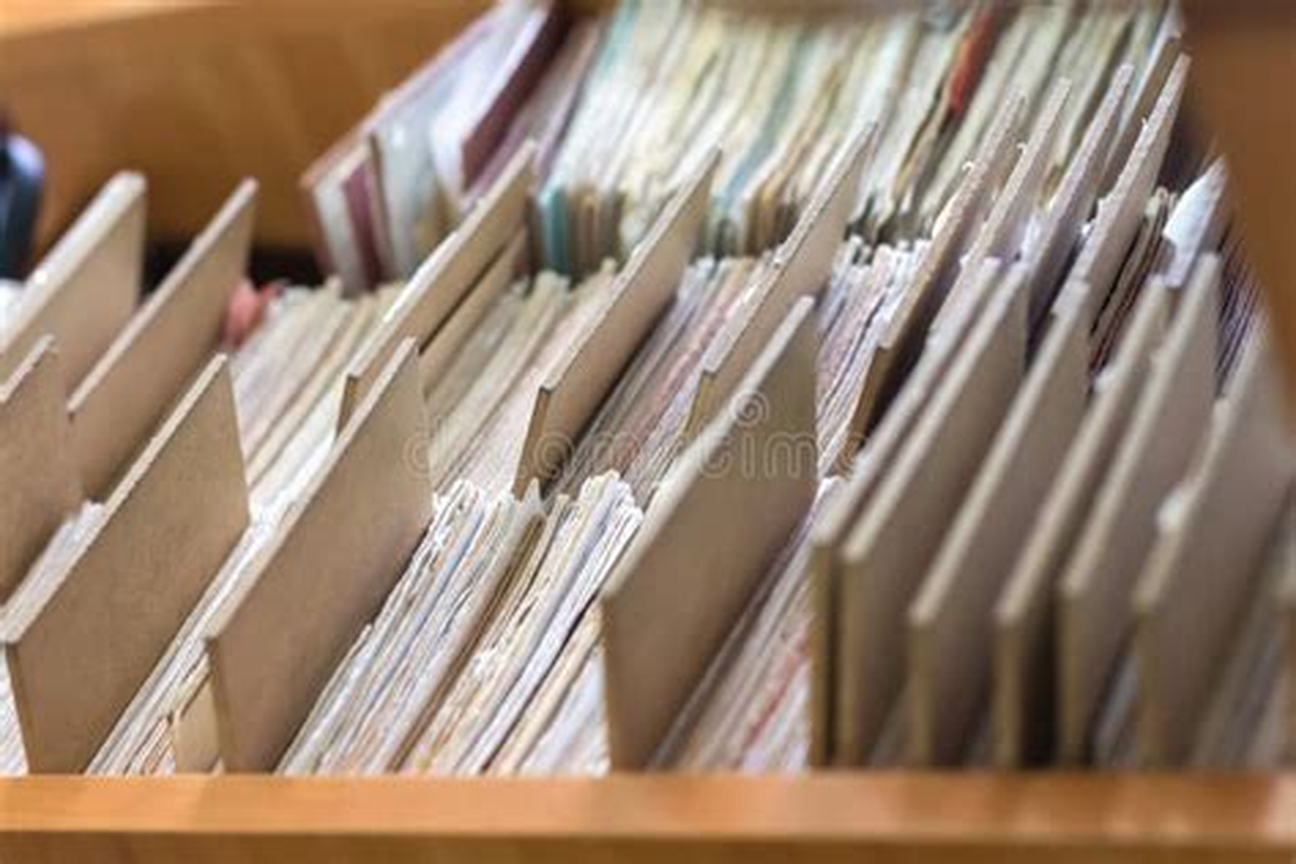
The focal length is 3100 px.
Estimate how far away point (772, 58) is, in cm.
189.8
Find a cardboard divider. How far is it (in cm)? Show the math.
Location: (865, 493)
Edge pixels: (810, 756), (974, 280)
Apparent size = √((974 − 810)² + (756 − 280)²) = 503 px
True size ≈ 21.5 cm
Distance = focal length × true size / apparent size = 3100 × 21.5 / 503 = 132.5 cm
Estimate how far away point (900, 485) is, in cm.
130.3
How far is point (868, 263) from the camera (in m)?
1.671
